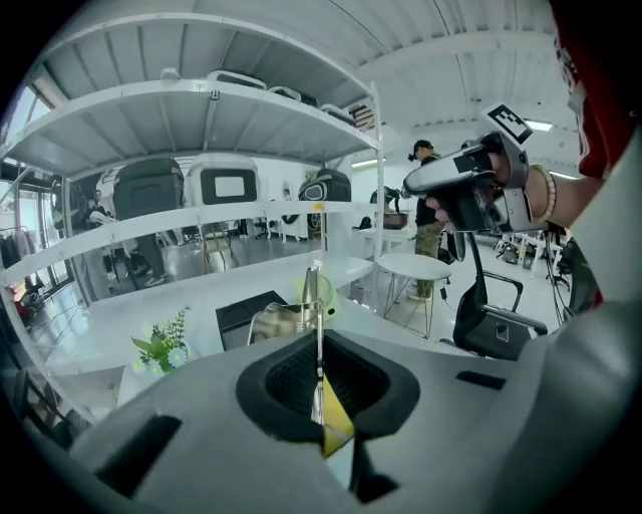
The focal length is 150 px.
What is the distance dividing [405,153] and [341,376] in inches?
215.07

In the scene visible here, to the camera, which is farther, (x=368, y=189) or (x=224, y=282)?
(x=368, y=189)

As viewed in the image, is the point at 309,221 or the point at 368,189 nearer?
the point at 309,221

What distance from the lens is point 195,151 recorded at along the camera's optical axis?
2.102 feet

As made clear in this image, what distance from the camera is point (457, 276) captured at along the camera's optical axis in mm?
1945

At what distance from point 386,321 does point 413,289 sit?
5.178 ft

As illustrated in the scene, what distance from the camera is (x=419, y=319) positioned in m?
1.286

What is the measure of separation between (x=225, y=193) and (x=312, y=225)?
992 mm

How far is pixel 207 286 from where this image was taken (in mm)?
720

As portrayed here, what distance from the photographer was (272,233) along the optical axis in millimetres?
4620

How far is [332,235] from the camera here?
1.496 metres

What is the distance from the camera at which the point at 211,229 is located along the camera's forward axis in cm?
208.7

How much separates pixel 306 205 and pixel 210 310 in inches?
23.05

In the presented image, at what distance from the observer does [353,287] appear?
2001 mm

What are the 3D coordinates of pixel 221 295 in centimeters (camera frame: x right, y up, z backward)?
(-48.0, -19.5, -64.0)

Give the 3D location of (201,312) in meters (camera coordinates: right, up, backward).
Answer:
(-0.484, -0.233, -0.496)

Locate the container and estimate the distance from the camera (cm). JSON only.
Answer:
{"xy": [243, 310], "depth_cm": 40.6}

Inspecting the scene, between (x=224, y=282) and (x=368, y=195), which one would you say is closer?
(x=224, y=282)
